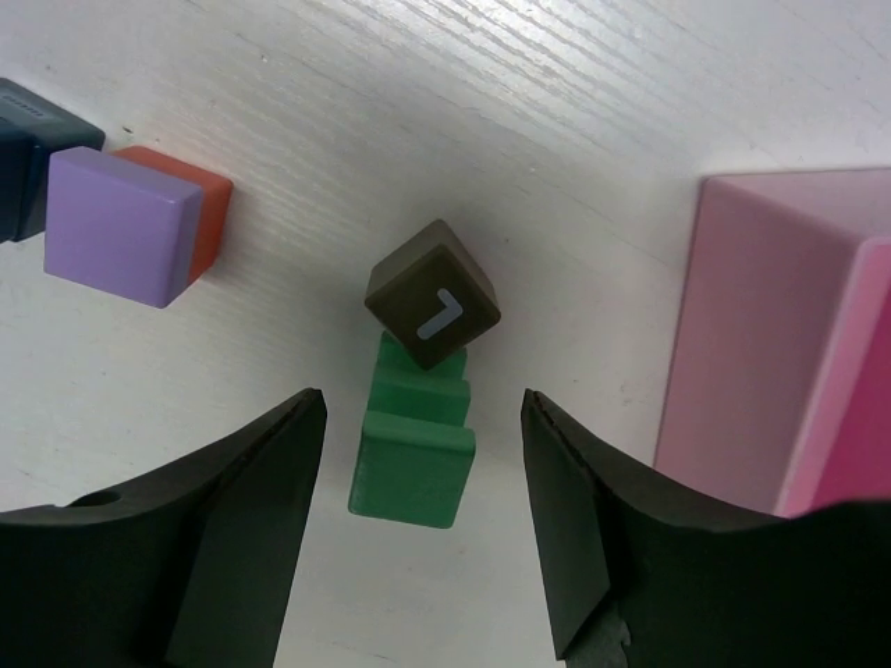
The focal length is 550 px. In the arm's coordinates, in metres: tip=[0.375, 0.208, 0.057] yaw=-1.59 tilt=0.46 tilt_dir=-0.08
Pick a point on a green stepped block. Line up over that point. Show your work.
Green stepped block: pixel (415, 448)
Where the gripper would land: (422, 402)
Offset right in the image ≈ -0.002 m
Offset up in the image ≈ -0.006 m
Image right, in the arm's axes = (cos(yaw), sin(yaw)) = (cos(-1.59), sin(-1.59)) = (-0.019, -1.000)
Image up, in the arm's axes = (-sin(yaw), cos(yaw)) = (1.000, -0.019)
Move = offset right × image right + offset up × image up = -0.002 × (-0.019, -1.000) + (-0.006) × (1.000, -0.019) = (-0.006, 0.002) m
Target = tip + move = (0.375, 0.208) + (-0.006, 0.002) = (0.369, 0.210) m
Distance to move = √((-0.006)² + 0.002²) = 0.006 m
Lined up before moving (within 0.02 m)? 0.006 < 0.02, so yes
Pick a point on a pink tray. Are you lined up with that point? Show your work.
Pink tray: pixel (777, 416)
Where the gripper would land: (422, 402)
Offset right in the image ≈ 0.088 m
Offset up in the image ≈ 0.006 m (measured parallel to the ground, though from here the point appears below the landing spot)
Image right, in the arm's axes = (cos(yaw), sin(yaw)) = (cos(-1.59), sin(-1.59)) = (-0.019, -1.000)
Image up, in the arm's axes = (-sin(yaw), cos(yaw)) = (1.000, -0.019)
Move = offset right × image right + offset up × image up = 0.088 × (-0.019, -1.000) + 0.006 × (1.000, -0.019) = (0.004, -0.088) m
Target = tip + move = (0.375, 0.208) + (0.004, -0.088) = (0.379, 0.120) m
Distance to move = √(0.004² + (-0.088)²) = 0.088 m
Lined up (within 0.02 m)? 0.088 ≥ 0.02, so no
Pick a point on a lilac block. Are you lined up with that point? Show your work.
Lilac block: pixel (121, 219)
Where the gripper would land: (422, 402)
Offset right in the image ≈ -0.069 m
Offset up in the image ≈ 0.051 m
Image right, in the arm's axes = (cos(yaw), sin(yaw)) = (cos(-1.59), sin(-1.59)) = (-0.019, -1.000)
Image up, in the arm's axes = (-sin(yaw), cos(yaw)) = (1.000, -0.019)
Move = offset right × image right + offset up × image up = -0.069 × (-0.019, -1.000) + 0.051 × (1.000, -0.019) = (0.052, 0.068) m
Target = tip + move = (0.375, 0.208) + (0.052, 0.068) = (0.427, 0.276) m
Distance to move = √(0.052² + 0.068²) = 0.086 m
Lined up (within 0.02 m)? 0.086 ≥ 0.02, so no
